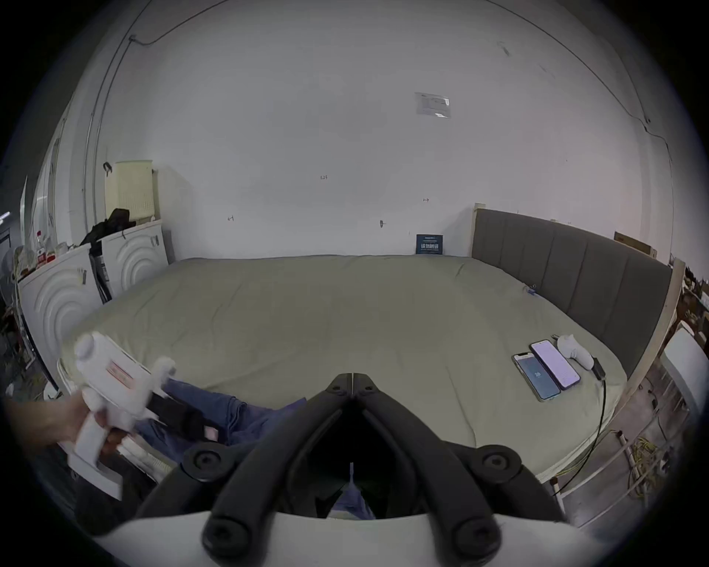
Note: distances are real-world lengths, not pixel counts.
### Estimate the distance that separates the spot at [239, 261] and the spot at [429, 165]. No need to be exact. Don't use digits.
One hundred twenty-eight centimetres.

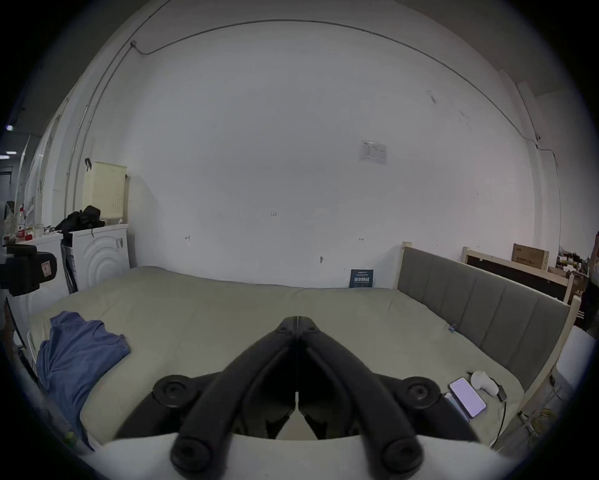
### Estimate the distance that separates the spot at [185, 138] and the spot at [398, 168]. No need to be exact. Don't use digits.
One hundred sixty-five centimetres.

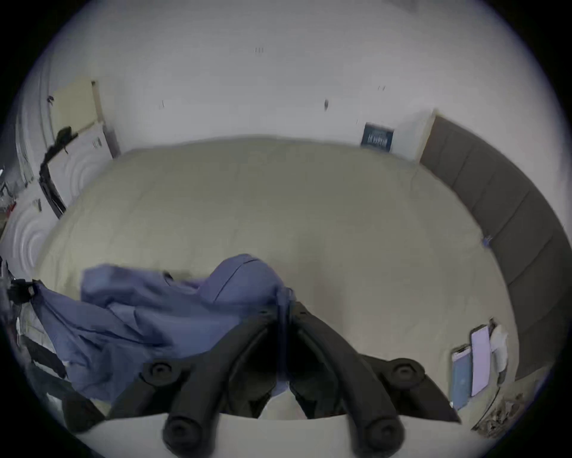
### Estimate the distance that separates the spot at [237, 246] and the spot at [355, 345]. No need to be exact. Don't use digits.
Thirty centimetres.

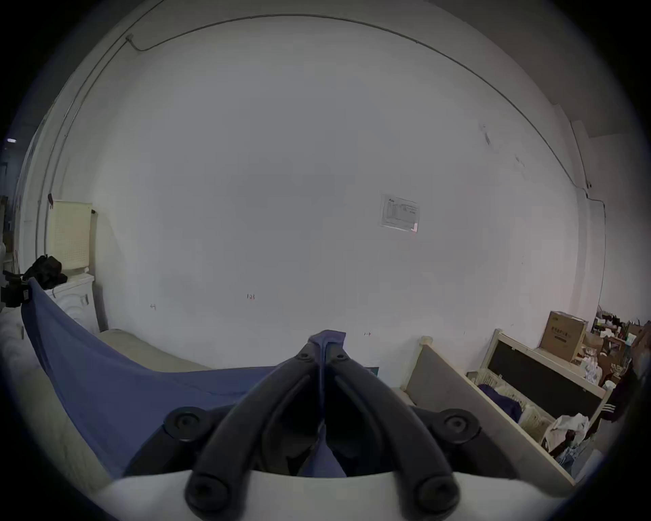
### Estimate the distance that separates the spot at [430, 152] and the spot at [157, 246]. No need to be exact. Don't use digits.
One hundred sixty-three centimetres.

